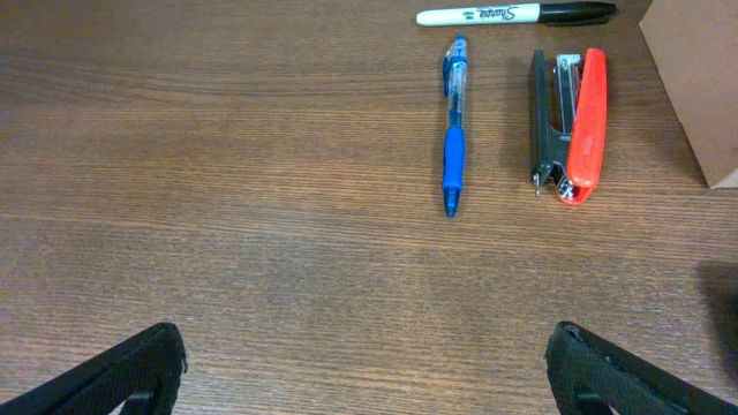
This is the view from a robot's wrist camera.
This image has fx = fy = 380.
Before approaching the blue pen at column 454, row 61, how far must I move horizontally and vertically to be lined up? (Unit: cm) You'd go 5.7 centimeters to the right and 5.0 centimeters up.
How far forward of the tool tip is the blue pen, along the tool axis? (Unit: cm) Around 19.9 centimeters forward.
